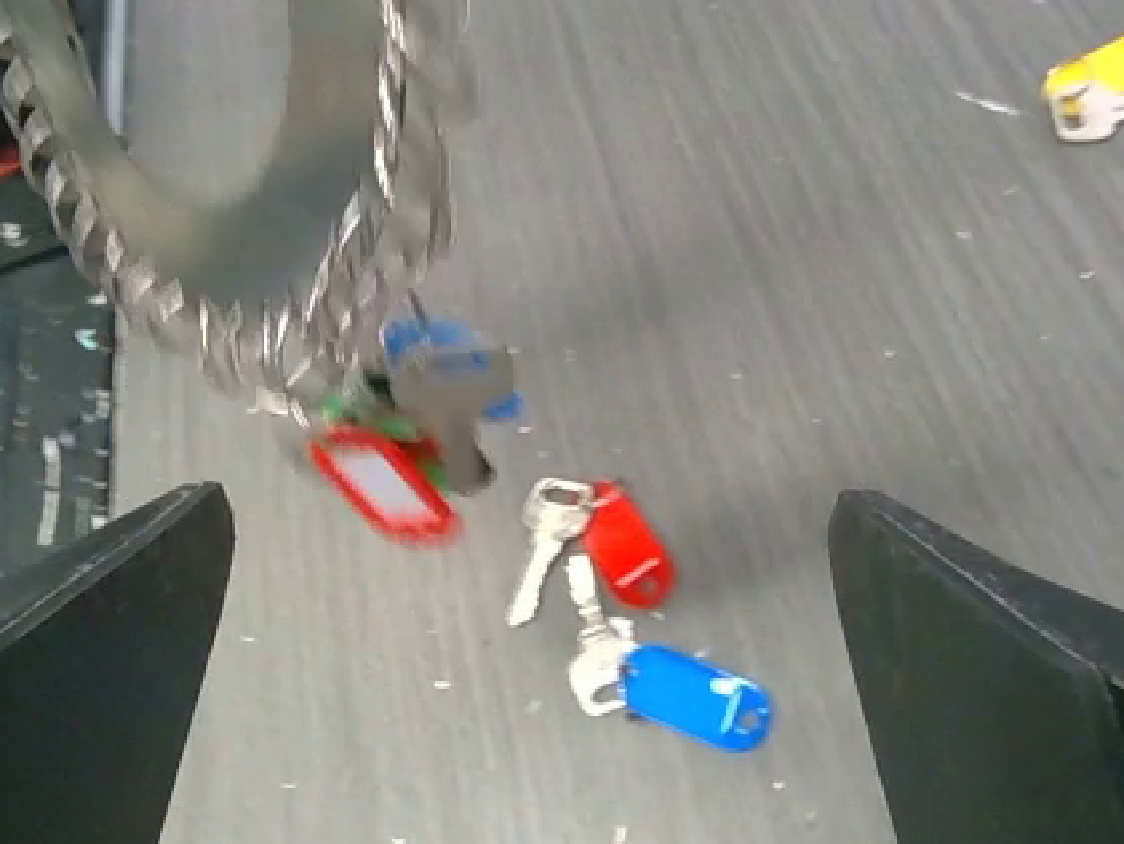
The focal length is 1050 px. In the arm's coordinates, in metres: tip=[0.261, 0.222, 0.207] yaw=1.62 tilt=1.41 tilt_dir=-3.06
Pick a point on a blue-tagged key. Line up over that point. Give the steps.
Blue-tagged key: at (671, 687)
Going straight down, the gripper lands at: (672, 771)
Offset right in the image ≈ 0.001 m
Offset up in the image ≈ 0.024 m
Image right, in the arm's axes = (cos(yaw), sin(yaw)) = (cos(1.62), sin(1.62)) = (-0.049, 0.999)
Image up, in the arm's axes = (-sin(yaw), cos(yaw)) = (-0.999, -0.049)
Move = offset right × image right + offset up × image up = 0.001 × (-0.049, 0.999) + 0.024 × (-0.999, -0.049) = (-0.024, 0.000) m
Goal = tip + move = (0.261, 0.222) + (-0.024, 0.000) = (0.237, 0.222) m
Length of the move = √((-0.024)² + 0.000²) = 0.024 m
Lined up already (within 0.02 m)? 0.024 ≥ 0.02, so no
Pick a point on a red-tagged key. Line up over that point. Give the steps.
Red-tagged key: at (628, 559)
Going straight down, the gripper lands at: (672, 771)
Offset right in the image ≈ -0.010 m
Offset up in the image ≈ 0.068 m
Image right, in the arm's axes = (cos(yaw), sin(yaw)) = (cos(1.62), sin(1.62)) = (-0.049, 0.999)
Image up, in the arm's axes = (-sin(yaw), cos(yaw)) = (-0.999, -0.049)
Move = offset right × image right + offset up × image up = -0.010 × (-0.049, 0.999) + 0.068 × (-0.999, -0.049) = (-0.067, -0.013) m
Goal = tip + move = (0.261, 0.222) + (-0.067, -0.013) = (0.194, 0.209) m
Length of the move = √((-0.067)² + (-0.013)²) = 0.068 m
Lined up already (within 0.02 m)? 0.068 ≥ 0.02, so no
